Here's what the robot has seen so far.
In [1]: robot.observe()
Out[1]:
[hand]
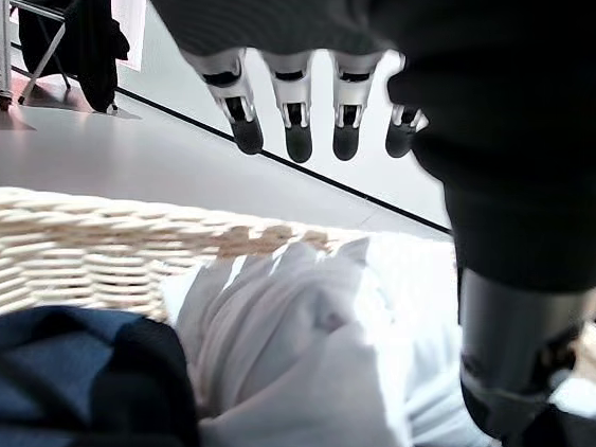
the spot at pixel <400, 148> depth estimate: 0.174 m
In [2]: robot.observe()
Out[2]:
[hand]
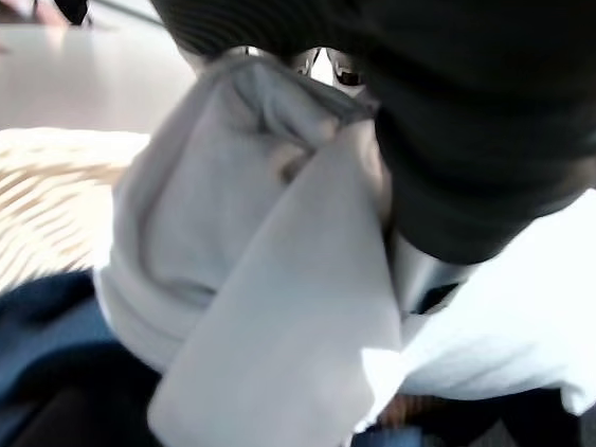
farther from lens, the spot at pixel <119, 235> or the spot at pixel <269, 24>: The spot at pixel <119, 235>
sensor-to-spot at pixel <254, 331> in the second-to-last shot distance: 0.085 m
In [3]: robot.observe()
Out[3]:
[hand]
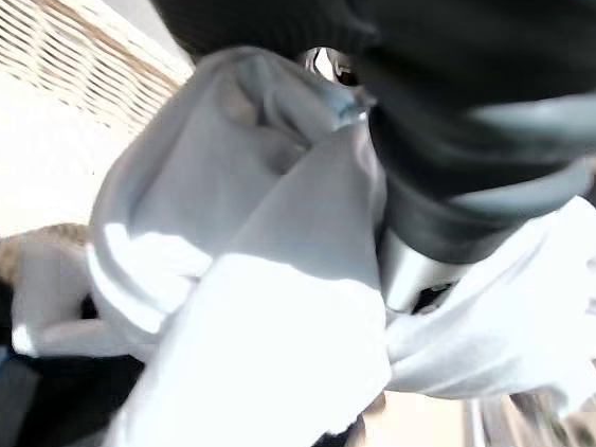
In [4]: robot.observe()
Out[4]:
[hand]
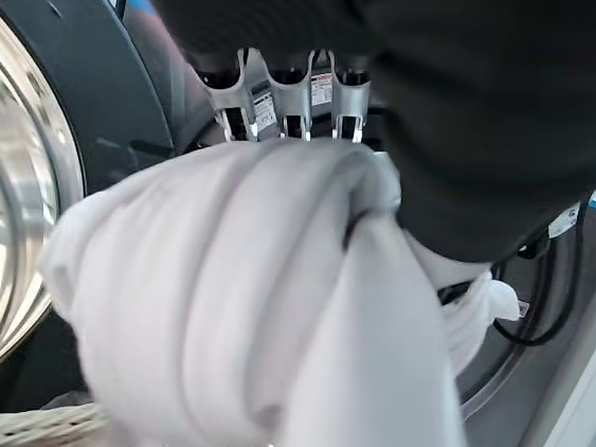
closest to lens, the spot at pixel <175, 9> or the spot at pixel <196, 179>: The spot at pixel <175, 9>
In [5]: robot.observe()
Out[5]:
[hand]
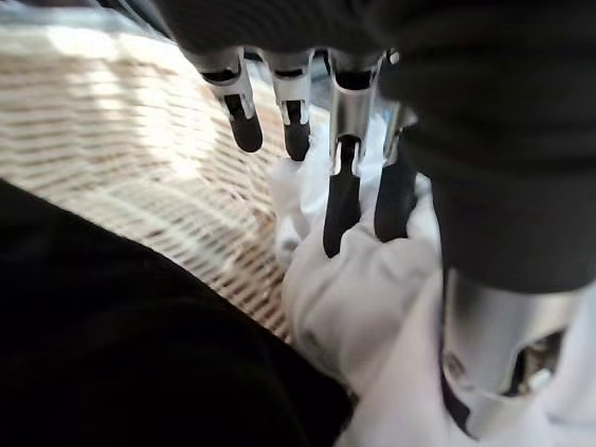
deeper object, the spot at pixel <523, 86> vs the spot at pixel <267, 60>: The spot at pixel <267, 60>
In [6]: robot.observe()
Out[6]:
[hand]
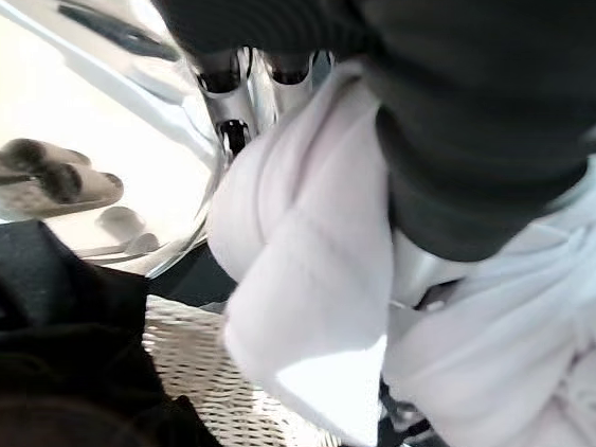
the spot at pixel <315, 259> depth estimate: 0.079 m
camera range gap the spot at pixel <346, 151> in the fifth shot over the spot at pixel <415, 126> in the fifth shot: 0.080 m
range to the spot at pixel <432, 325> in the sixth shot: 0.095 m
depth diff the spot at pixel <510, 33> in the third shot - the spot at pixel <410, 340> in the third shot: -0.045 m
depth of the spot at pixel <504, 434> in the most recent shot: 0.093 m
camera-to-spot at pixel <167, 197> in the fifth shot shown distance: 0.247 m
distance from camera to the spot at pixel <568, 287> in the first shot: 0.058 m
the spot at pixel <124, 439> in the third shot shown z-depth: 0.076 m
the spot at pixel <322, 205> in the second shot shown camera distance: 0.081 m
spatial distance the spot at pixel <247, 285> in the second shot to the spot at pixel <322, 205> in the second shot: 0.027 m
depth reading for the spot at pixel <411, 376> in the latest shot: 0.099 m
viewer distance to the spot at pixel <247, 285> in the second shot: 0.082 m
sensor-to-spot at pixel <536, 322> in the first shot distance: 0.065 m
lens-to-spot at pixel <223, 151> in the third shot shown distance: 0.086 m
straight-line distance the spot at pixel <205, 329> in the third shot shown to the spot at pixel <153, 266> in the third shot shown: 0.022 m
